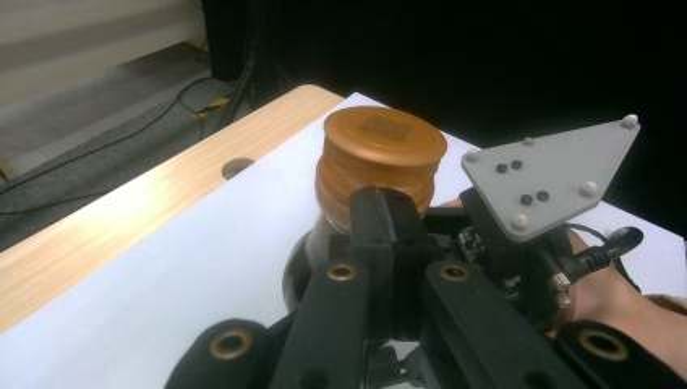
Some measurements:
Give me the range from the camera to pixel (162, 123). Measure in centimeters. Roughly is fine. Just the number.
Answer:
155
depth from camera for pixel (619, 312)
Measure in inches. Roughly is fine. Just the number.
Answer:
7
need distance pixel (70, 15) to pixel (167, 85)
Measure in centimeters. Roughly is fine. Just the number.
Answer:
58
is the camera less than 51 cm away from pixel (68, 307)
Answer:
yes
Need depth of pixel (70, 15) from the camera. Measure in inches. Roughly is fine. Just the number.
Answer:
46
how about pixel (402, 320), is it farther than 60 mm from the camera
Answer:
yes
